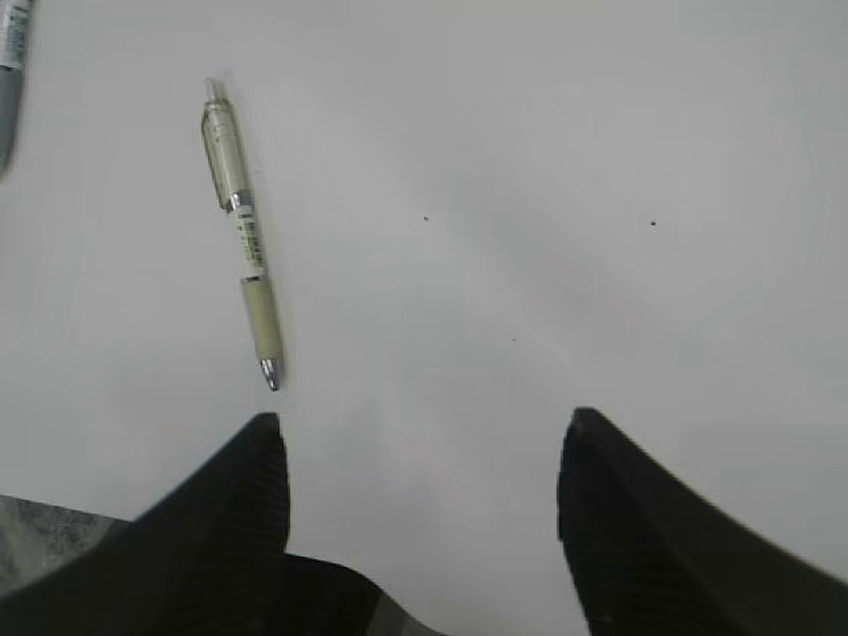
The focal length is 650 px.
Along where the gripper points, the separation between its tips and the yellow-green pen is 19.4 cm.
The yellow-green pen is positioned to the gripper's left.
